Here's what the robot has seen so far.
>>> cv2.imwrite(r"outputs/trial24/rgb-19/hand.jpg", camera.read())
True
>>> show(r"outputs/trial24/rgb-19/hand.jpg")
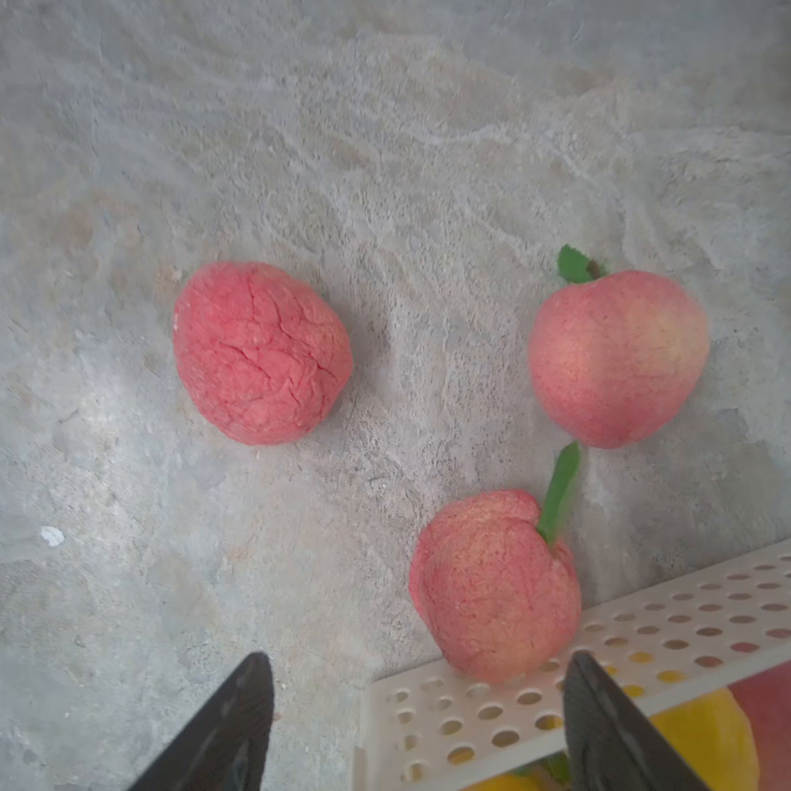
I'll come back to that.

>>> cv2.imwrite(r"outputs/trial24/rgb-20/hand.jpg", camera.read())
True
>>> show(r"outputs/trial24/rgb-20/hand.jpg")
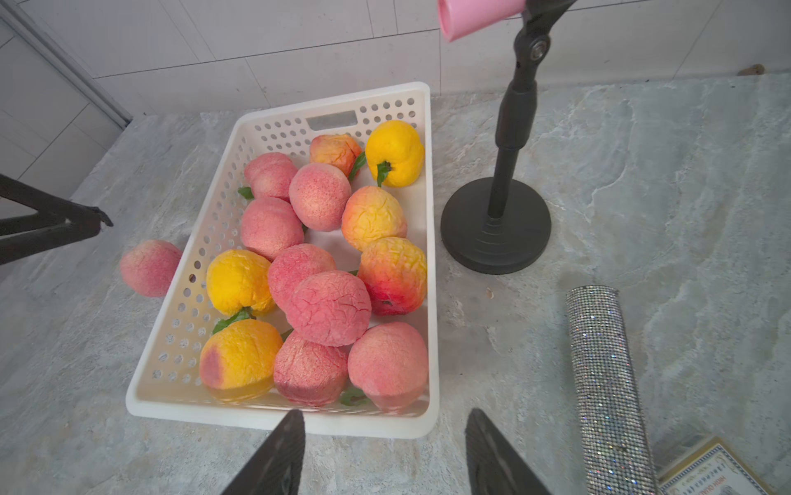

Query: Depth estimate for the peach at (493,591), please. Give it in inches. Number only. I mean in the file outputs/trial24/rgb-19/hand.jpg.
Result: 6.0
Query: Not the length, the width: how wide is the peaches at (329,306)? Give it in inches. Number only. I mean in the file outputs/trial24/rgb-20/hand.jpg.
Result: 2.4
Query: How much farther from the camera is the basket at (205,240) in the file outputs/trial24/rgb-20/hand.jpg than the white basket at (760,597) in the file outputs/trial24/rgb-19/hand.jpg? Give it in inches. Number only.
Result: 5.3
